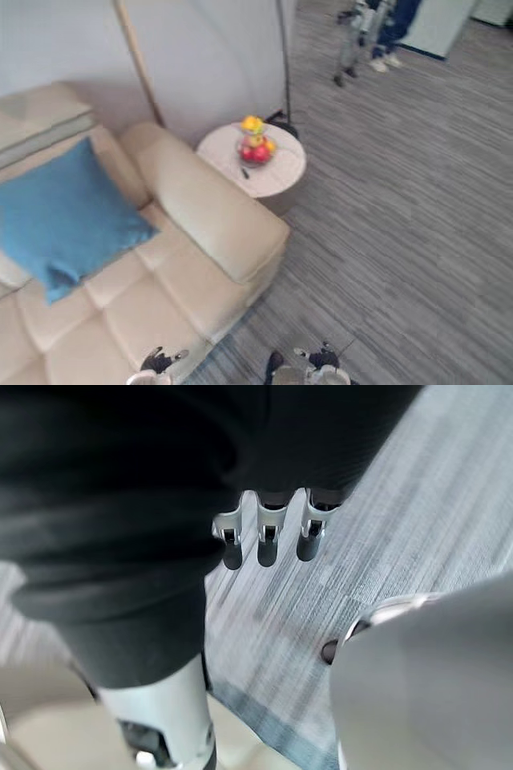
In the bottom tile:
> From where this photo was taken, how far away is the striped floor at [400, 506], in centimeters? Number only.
54.3
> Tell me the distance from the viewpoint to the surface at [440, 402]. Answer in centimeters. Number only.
54.3
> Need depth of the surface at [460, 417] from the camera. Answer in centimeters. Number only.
52.6
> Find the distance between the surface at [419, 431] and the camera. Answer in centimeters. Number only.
55.1
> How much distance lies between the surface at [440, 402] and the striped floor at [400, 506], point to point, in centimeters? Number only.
26.3
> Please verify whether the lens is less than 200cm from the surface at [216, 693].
yes
